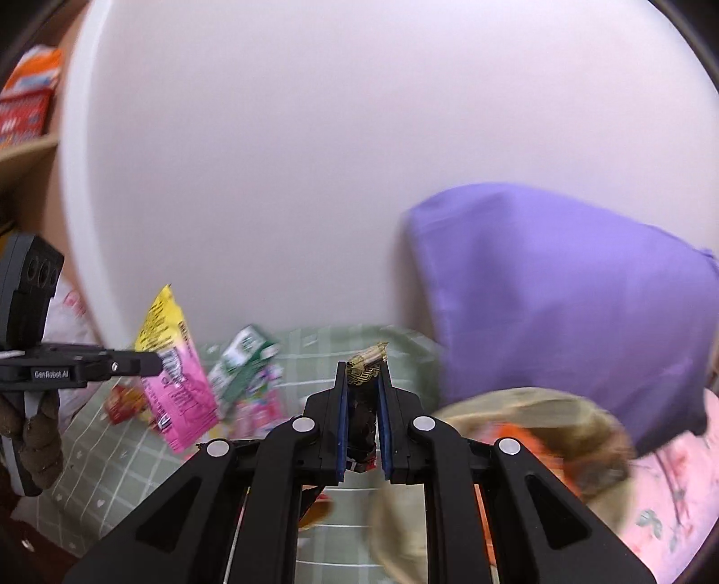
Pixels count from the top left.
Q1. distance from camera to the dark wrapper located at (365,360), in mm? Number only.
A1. 112

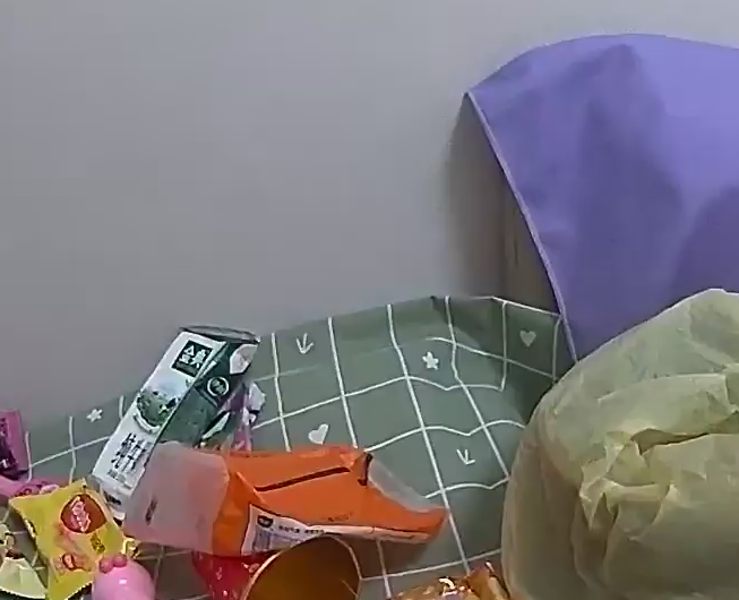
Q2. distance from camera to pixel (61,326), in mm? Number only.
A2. 554

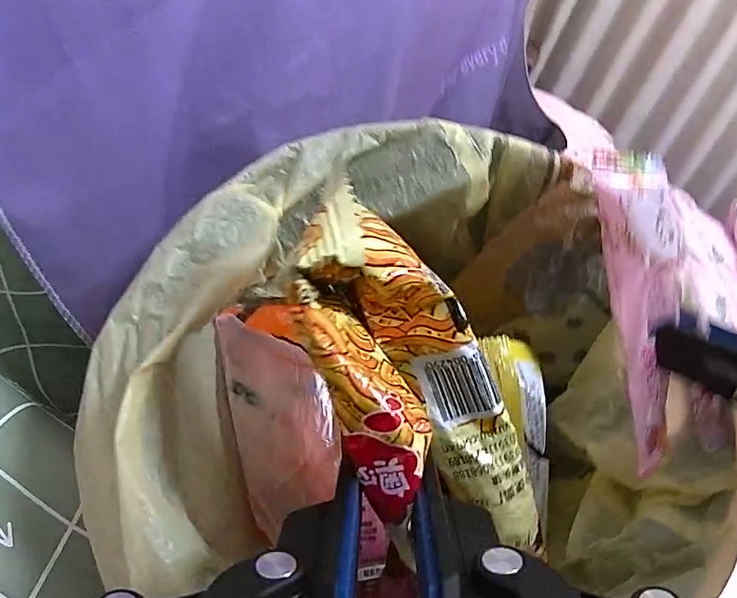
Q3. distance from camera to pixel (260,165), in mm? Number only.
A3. 171

